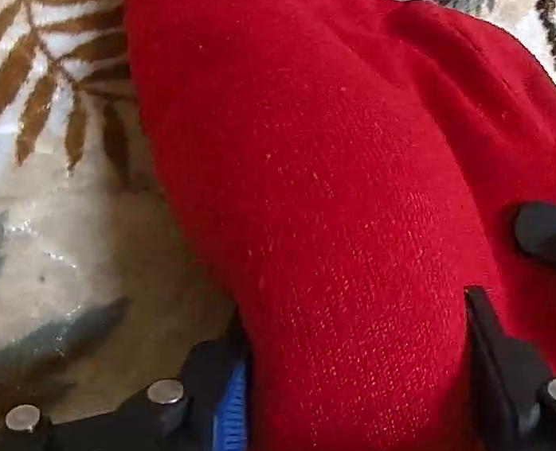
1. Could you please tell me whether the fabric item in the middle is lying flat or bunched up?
Bunched up
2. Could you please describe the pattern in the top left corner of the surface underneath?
It has a brown leafy frond pattern on a pale background.
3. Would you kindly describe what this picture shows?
A bunched-up piece of red fabric lies between the black gripper fingers, on top of a pale surface with a brown leaf pattern.
4. I'd like the distance from the camera to pixel column 265, row 135. (in centimetres) Just the number.
10.9
